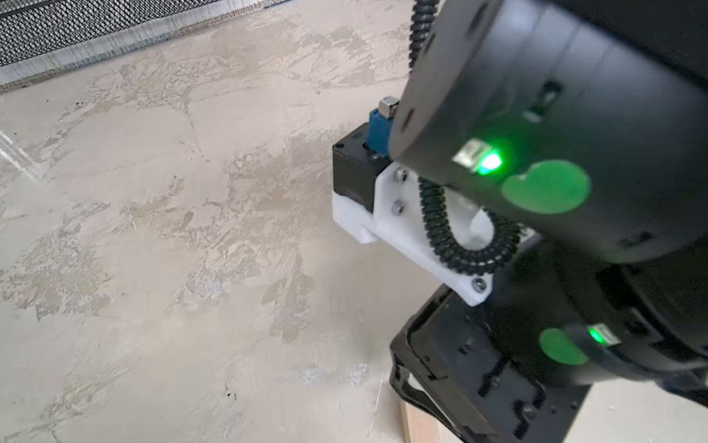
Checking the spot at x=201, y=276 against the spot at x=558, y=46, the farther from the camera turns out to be the spot at x=201, y=276.
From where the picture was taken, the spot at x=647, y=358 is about 12.6 cm away.
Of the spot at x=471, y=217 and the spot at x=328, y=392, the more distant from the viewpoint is the spot at x=328, y=392.
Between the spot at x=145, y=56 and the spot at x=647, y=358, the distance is 57.9 cm.
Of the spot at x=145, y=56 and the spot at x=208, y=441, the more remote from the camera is the spot at x=145, y=56.
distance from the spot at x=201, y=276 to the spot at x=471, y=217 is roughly 26.0 cm
